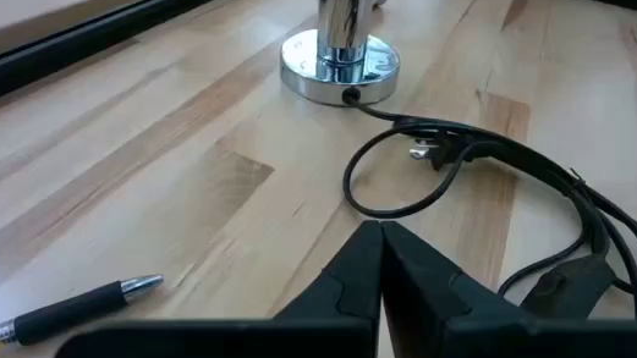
1. Can you measure pixel (199,125) to pixel (236,159) in centimeters?
4.3 centimeters
2. Can you measure pixel (565,152) to pixel (316,83) in centimeters?
18.8 centimeters
3. Can you measure pixel (345,122) to pixel (619,232) in centimeters?
18.4 centimeters
4. Which has the larger distance to the camera, pixel (587,36) or pixel (345,122)?
pixel (587,36)
5. is pixel (199,125) closer than 38 centimeters to the camera
Write 1 for yes and 0 for no.
1
6. Depth estimate for pixel (316,83), please. I need it in centimeters.
29.2 centimeters
7. How far into the scene is pixel (236,159), counting from the camera in centimeters?
24.9 centimeters
8. depth from camera for pixel (619,232)
I need it in centimeters.
22.0 centimeters
